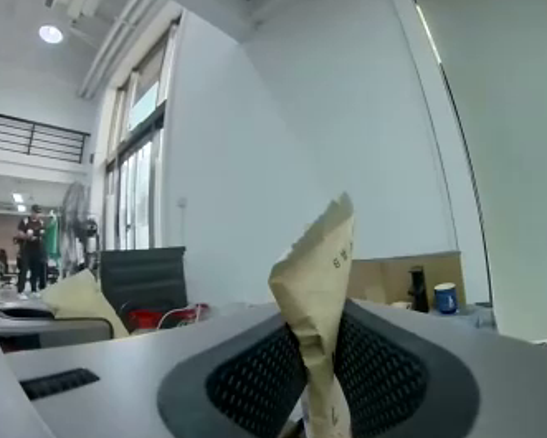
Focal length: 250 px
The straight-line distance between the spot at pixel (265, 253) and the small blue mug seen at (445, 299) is ninety-eight centimetres.
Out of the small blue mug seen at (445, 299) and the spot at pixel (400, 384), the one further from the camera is the small blue mug seen at (445, 299).
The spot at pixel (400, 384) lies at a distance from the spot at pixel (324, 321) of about three centimetres.
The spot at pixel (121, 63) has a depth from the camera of four hundred fifty-one centimetres.
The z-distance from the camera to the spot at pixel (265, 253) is one hundred forty-seven centimetres.
